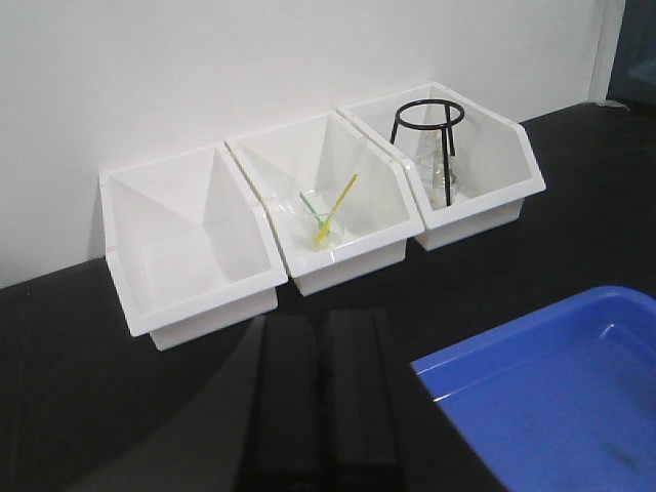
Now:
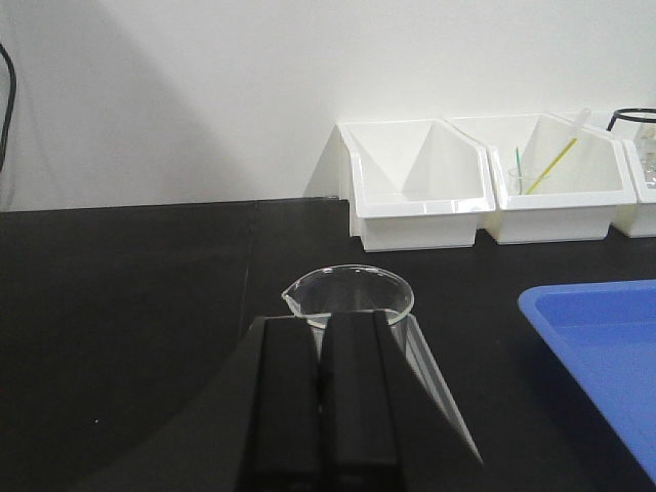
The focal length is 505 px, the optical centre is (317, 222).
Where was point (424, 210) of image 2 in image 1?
[210, 304]
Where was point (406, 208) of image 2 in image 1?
[188, 309]
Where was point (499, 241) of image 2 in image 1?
[303, 293]
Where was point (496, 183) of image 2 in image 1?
[282, 250]
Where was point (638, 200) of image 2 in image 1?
[425, 228]
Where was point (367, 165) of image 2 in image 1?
[153, 211]
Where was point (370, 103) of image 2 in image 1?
[134, 143]
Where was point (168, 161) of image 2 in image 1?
out of view
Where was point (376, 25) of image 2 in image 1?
[109, 55]
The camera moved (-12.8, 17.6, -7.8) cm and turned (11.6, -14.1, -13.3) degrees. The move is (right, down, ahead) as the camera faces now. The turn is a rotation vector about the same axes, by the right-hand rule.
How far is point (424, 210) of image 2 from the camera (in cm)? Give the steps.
Match in image 1: (210, 304)
Lens distortion: small
With the camera's turn undone = (210, 304) rotated by (-11.6, 14.1, 13.3) degrees = (305, 396)
Parallax in y = 396 - 210 = 186 px
Pixels from centre = 396 - 222 = 174 px
Depth = (focal length · move down - pixels from centre · move ahead) / parallax = (505 · 17.6 - 174 · (-7.8)) / 186 = (8888 - (-1357.2)) / 186 = 10245.2 / 186 = 55.1 cm
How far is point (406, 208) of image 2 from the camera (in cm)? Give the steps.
Match in image 1: (188, 309)
Lens distortion: small
With the camera's turn undone = (188, 309) rotated by (-11.6, 14.1, 13.3) degrees = (282, 395)
Parallax in y = 395 - 208 = 187 px
Pixels from centre = 395 - 222 = 173 px
Depth = (focal length · move down - pixels from centre · move ahead) / parallax = (505 · 17.6 - 173 · (-7.8)) / 187 = (8888 - (-1349.4)) / 187 = 10237.4 / 187 = 54.7 cm
